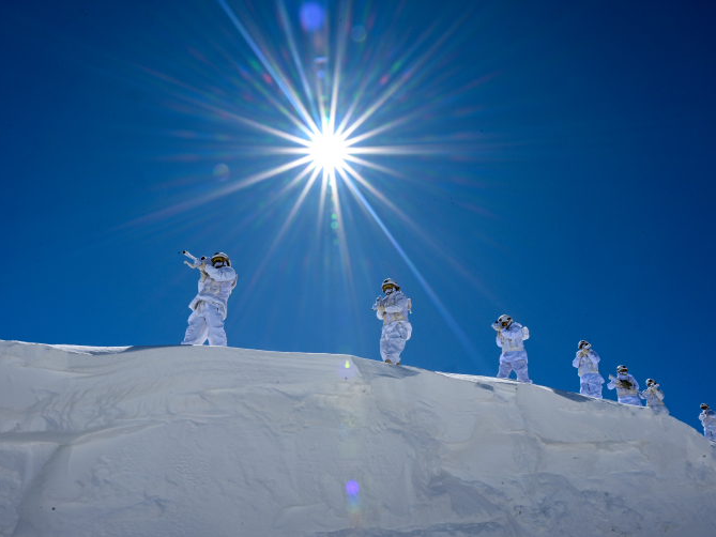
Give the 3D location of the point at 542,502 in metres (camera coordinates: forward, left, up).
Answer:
(4.28, -1.90, -2.44)

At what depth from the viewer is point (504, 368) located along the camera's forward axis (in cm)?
861

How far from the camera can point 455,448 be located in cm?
440

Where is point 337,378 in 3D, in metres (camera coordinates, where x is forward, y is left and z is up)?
(4.25, 0.22, -1.16)

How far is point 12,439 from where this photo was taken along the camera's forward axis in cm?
330

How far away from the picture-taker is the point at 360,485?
3.82m

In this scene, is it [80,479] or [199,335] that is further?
[199,335]

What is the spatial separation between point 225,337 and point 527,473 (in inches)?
180

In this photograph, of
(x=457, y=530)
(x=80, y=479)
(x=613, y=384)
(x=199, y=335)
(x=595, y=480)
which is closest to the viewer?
(x=80, y=479)

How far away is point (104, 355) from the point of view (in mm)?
3818

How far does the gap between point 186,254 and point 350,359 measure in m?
3.73

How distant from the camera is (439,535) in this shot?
3.79m

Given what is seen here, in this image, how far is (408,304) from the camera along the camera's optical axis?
7.50 meters

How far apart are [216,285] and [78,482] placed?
12.6 feet

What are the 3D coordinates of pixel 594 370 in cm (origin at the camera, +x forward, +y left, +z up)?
(1043, -593, -260)

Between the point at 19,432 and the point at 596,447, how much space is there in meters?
5.93

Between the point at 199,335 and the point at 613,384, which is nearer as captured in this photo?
the point at 199,335

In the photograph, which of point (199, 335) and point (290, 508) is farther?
point (199, 335)

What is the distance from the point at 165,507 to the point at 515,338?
701cm

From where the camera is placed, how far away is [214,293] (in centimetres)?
673

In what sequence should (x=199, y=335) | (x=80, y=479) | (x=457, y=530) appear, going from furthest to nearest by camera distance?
(x=199, y=335), (x=457, y=530), (x=80, y=479)

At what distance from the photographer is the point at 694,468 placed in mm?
5199

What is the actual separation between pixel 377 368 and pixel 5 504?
3.31 meters
